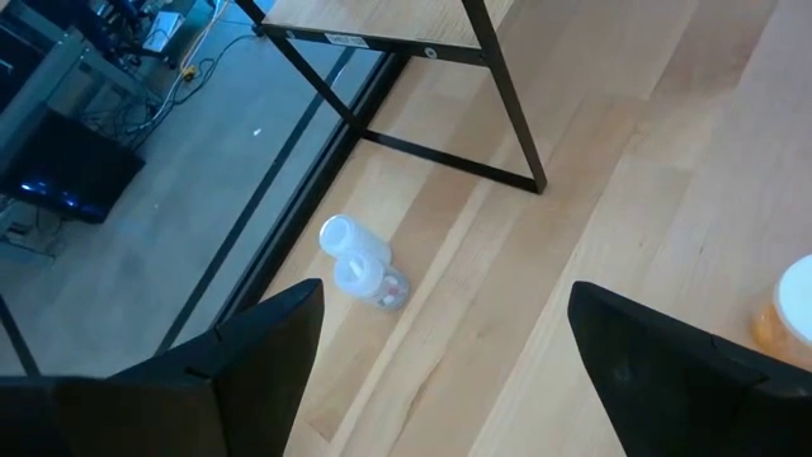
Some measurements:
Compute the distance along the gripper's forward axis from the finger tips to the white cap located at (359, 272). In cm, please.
Approx. 16.8 cm.

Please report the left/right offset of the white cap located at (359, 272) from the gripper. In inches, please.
Left: 1.8 in.

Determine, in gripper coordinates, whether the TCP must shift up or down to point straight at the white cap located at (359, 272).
Down.

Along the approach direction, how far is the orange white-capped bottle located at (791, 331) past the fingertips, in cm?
Approx. 5.3 cm.

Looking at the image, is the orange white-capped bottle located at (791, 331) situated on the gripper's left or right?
Right.

